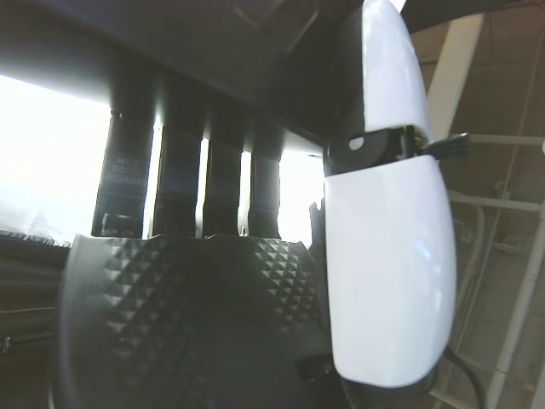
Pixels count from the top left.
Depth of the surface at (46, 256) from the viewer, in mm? 341 mm.
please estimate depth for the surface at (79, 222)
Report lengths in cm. 34.9 cm.
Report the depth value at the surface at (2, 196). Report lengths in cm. 29.3 cm.
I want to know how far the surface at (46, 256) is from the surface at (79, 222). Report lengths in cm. 5.6 cm.
